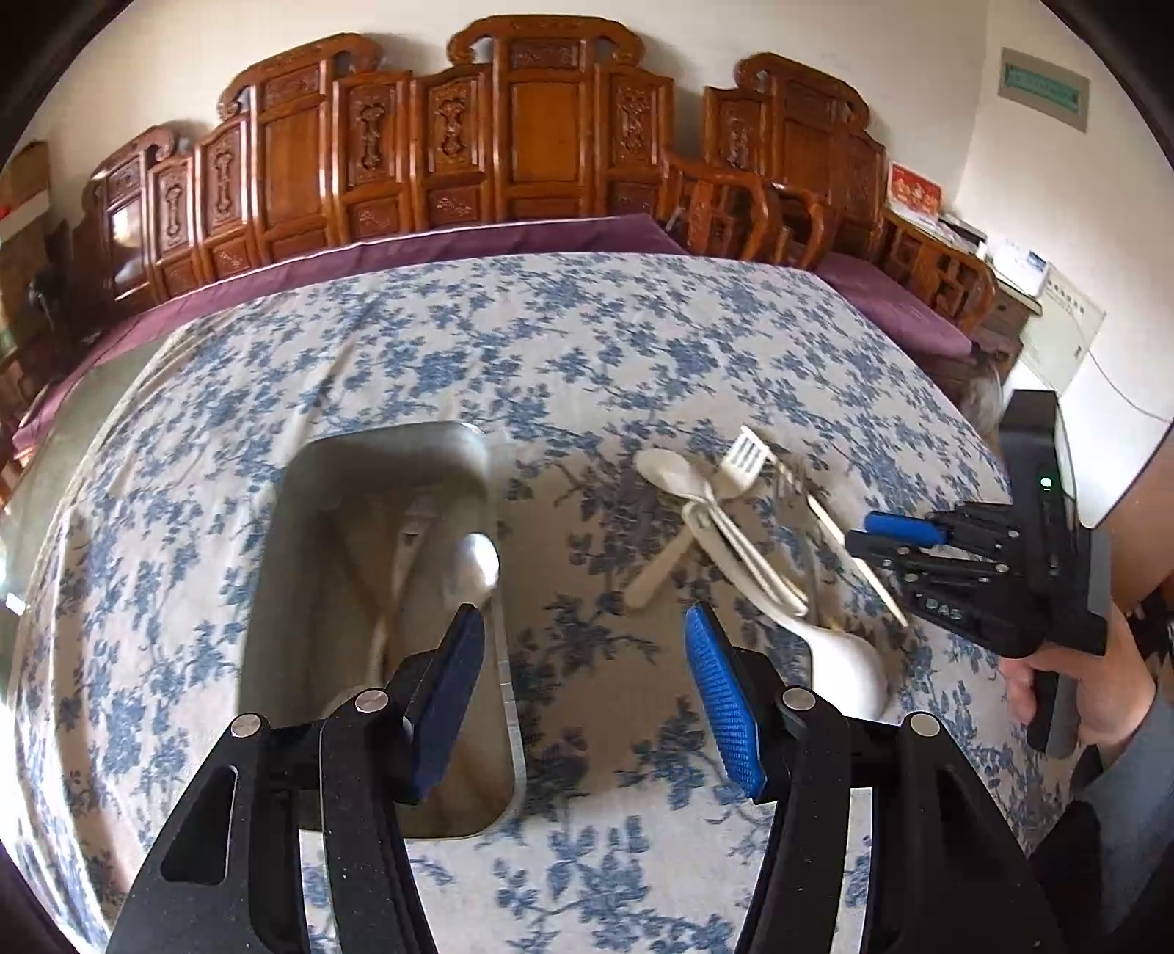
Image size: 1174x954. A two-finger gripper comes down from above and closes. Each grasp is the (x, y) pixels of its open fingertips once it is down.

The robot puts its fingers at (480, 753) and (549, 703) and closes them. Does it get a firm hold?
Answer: Yes

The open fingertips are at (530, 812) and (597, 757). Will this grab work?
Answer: No

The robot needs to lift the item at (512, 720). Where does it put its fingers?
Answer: [[486, 730], [547, 721]]

